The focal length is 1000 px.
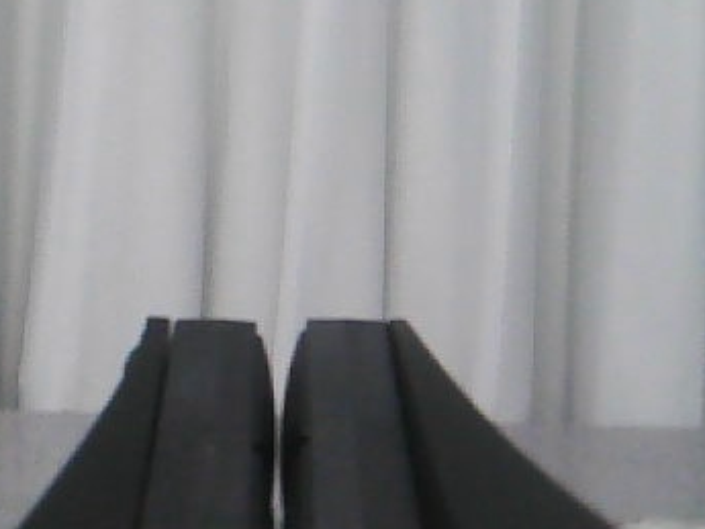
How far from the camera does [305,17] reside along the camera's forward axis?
0.709m

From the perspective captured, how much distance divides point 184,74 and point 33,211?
15.3cm

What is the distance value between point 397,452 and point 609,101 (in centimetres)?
71.9

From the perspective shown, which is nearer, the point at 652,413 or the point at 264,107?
the point at 264,107

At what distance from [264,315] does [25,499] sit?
23.5 centimetres

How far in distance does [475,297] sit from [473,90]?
6.06 inches

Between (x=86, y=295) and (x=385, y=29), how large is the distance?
0.966ft

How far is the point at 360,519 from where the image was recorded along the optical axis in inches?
3.40

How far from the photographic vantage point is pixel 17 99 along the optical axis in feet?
2.375

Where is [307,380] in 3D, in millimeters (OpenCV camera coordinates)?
(-5, 12, 107)

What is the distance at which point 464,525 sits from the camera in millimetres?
78

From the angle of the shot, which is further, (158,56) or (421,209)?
(421,209)

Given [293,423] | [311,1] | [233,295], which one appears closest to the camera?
[293,423]

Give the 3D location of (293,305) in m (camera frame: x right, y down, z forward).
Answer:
(-0.043, 0.030, 0.735)

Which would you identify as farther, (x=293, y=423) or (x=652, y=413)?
(x=652, y=413)

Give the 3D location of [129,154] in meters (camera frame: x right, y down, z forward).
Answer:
(-0.162, -0.080, 0.716)

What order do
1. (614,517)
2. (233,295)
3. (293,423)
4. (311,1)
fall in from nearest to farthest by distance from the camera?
(293,423), (614,517), (311,1), (233,295)

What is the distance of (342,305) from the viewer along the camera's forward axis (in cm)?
74.5

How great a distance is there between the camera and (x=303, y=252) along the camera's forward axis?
2.393ft

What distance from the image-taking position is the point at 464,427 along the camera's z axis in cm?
9.3

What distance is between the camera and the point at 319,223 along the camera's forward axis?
2.390 ft

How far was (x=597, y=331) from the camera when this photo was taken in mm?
795

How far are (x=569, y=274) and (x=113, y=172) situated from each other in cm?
36.0
